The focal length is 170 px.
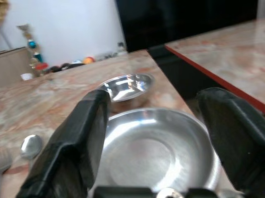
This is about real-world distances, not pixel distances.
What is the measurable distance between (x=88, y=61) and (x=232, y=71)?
108.5cm

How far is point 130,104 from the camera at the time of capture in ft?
1.081

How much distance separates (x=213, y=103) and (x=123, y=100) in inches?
9.66

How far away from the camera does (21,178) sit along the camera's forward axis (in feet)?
0.816

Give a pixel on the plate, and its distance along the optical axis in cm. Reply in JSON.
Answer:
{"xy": [153, 152], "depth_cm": 23.2}

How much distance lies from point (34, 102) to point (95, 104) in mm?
560

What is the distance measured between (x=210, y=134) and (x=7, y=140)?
0.419 metres

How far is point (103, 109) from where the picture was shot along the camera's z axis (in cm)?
8.1

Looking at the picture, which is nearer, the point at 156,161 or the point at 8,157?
the point at 156,161

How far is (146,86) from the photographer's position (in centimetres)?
36.9

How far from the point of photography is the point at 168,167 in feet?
0.676

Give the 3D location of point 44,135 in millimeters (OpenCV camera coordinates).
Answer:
(-182, 79, 343)

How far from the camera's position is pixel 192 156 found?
20.4cm

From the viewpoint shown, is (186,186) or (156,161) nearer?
(186,186)

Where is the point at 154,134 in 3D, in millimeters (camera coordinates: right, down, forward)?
(33, 58, 256)

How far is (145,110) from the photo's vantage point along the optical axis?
280mm

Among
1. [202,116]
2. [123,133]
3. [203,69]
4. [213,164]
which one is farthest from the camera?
[203,69]

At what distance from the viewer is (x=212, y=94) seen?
0.084m
